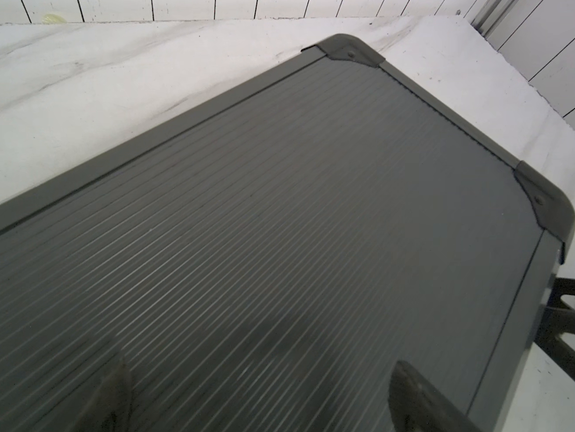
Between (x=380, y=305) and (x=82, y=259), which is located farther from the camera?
(x=380, y=305)

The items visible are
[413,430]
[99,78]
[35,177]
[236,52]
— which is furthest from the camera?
[236,52]

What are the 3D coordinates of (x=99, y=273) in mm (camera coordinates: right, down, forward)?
(-80, 23, 116)

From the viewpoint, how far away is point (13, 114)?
0.212 meters

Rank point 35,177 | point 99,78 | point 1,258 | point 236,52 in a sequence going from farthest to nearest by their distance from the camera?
1. point 236,52
2. point 99,78
3. point 35,177
4. point 1,258

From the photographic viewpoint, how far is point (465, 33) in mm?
514

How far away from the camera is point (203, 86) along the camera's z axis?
288 mm

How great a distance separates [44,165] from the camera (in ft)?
0.652

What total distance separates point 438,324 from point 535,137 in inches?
14.90

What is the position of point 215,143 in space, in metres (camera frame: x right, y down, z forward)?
(-0.048, -0.045, 0.187)

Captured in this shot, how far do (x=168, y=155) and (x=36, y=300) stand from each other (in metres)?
0.100

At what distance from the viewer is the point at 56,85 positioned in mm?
238

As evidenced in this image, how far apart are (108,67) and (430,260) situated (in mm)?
315

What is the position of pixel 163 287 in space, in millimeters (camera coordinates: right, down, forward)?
(-53, 28, 120)

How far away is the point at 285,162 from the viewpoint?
0.180 metres

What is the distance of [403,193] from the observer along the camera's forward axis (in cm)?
17.9

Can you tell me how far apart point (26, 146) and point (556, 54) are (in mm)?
750

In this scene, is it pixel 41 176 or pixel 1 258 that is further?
pixel 41 176

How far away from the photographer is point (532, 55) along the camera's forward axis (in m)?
0.570

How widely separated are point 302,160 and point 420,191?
0.066 meters

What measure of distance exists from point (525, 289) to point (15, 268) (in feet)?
0.798

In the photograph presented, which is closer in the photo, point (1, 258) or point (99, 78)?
point (1, 258)

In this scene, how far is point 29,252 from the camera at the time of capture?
0.118 m
